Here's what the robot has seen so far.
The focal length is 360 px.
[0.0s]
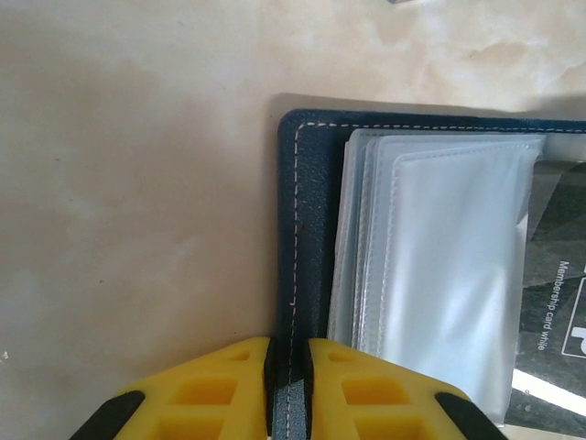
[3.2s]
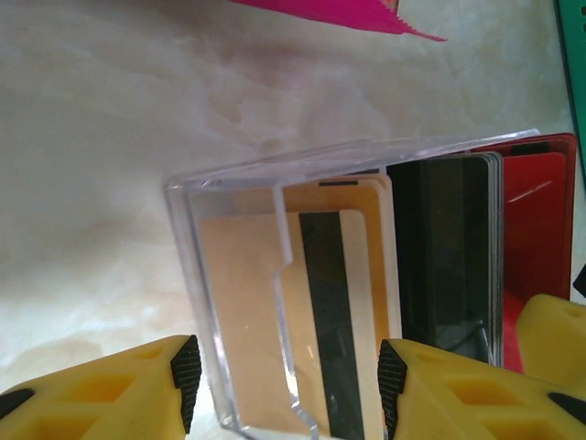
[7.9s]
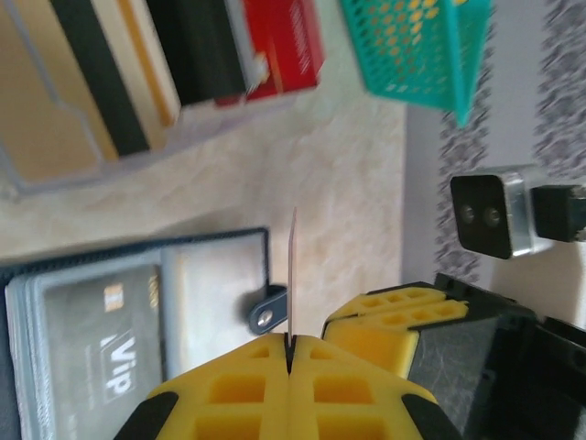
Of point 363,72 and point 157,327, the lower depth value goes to point 157,327.
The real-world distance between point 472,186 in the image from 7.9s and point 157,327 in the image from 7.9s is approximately 17 cm.
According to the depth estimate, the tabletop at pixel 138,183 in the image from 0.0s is 7 cm from the camera.
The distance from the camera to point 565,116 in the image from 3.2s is 27 cm.
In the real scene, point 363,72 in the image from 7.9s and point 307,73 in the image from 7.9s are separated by 26 cm, point to point.
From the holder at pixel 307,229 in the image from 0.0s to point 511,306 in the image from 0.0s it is 7 cm.
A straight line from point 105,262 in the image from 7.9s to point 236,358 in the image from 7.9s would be 11 cm long.
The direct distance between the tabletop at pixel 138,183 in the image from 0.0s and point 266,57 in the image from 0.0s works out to 4 cm.
